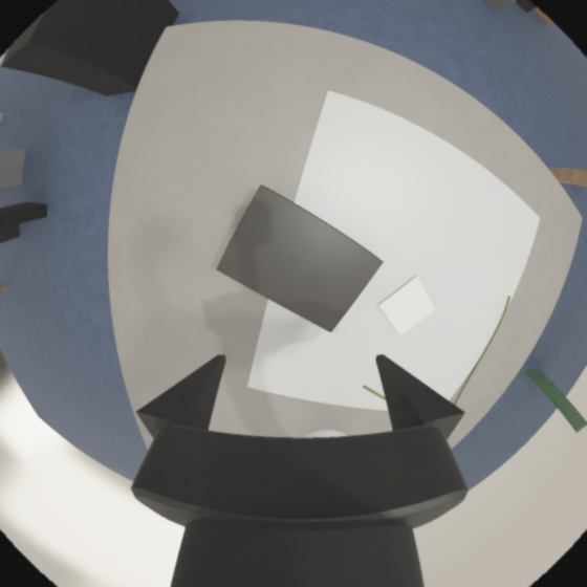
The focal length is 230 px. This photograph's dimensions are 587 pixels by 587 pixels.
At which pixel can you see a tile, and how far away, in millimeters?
(407,305), 242 millimeters

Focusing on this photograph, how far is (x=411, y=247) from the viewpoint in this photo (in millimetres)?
222

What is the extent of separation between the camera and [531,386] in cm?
130.6

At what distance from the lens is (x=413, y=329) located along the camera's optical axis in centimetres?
25.9

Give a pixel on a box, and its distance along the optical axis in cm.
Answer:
[298, 260], 20.0 cm

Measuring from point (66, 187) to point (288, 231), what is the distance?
1540 millimetres

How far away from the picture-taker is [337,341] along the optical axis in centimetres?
26.6

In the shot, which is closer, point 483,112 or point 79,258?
point 483,112

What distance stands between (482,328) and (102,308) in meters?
1.64

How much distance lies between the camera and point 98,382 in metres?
1.35

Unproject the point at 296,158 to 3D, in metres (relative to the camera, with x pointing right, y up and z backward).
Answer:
(0.002, 0.126, -0.194)

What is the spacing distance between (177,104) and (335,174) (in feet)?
0.61

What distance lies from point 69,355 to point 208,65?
2.25 m

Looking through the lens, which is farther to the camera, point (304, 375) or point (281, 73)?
point (304, 375)

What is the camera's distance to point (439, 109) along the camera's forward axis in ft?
0.53

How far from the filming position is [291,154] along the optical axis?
0.19 m

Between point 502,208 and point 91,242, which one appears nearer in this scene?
point 502,208

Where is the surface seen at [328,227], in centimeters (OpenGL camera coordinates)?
(2.9, 5.4, -18.8)

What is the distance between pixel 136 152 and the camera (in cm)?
18.7
